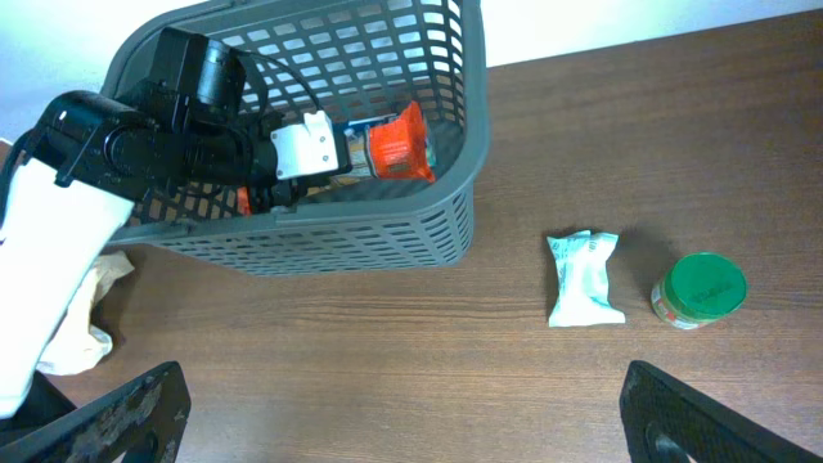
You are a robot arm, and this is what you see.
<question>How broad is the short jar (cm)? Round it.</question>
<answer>To fit around the short jar, the fingers should spread 10 centimetres.</answer>
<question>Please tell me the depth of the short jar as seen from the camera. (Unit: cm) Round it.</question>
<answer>The short jar appears at a camera distance of 42 centimetres.</answer>
